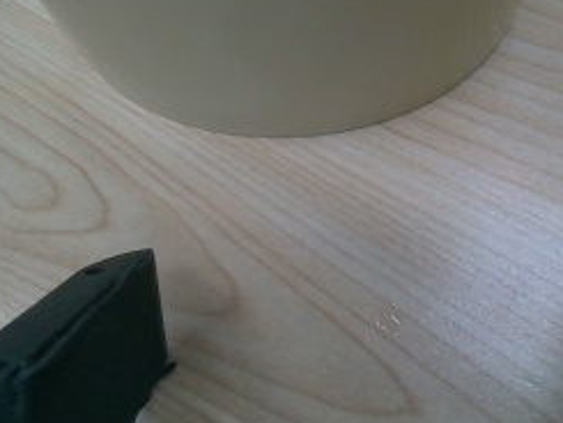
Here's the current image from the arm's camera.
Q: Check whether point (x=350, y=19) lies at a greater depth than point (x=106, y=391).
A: yep
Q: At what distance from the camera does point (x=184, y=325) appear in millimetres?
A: 103 millimeters
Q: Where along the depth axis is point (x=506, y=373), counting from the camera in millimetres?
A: 89 millimeters
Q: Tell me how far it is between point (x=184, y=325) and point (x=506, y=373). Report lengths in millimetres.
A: 64 millimeters
